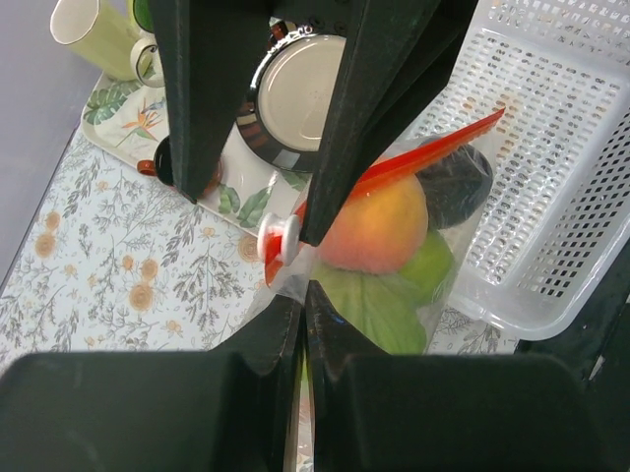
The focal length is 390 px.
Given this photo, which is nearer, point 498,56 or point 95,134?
point 498,56

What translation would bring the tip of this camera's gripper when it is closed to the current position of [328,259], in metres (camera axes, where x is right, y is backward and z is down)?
(0.013, -0.067, -0.007)

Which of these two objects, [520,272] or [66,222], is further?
[66,222]

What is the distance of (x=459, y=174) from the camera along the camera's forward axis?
26.2 centimetres

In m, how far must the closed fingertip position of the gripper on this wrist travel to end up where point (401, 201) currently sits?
0.099

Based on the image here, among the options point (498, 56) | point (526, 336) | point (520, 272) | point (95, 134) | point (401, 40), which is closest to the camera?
point (401, 40)

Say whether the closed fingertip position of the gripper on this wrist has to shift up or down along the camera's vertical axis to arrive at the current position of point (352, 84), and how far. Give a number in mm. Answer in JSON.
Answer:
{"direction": "up", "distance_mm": 56}

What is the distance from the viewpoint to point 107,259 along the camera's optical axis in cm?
57.4

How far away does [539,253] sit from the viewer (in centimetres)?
42.1

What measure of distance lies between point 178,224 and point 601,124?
0.536 metres

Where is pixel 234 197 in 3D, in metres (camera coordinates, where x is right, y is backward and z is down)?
(-0.098, -0.525, -0.058)

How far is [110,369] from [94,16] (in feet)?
2.068

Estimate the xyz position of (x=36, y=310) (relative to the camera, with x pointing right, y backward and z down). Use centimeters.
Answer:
(-42.3, -59.7, 11.1)

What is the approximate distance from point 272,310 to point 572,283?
1.078ft

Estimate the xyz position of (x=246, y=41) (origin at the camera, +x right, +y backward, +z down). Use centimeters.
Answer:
(-2.0, -12.9, -6.7)

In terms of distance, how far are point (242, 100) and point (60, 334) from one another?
59.3 cm

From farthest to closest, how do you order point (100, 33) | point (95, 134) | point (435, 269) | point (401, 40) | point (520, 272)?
point (95, 134), point (100, 33), point (520, 272), point (435, 269), point (401, 40)

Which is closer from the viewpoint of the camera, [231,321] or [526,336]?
[526,336]

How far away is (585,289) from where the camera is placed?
0.317 m

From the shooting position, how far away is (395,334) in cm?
22.4

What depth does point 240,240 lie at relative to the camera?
1.709 feet

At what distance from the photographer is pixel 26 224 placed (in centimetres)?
63.7

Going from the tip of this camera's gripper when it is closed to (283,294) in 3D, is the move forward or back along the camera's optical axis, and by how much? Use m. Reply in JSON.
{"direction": "back", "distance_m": 0.028}

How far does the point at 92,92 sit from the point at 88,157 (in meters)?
0.102

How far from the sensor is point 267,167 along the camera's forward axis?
517 millimetres

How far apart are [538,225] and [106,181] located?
0.596m

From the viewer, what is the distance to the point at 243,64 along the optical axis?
0.133 m
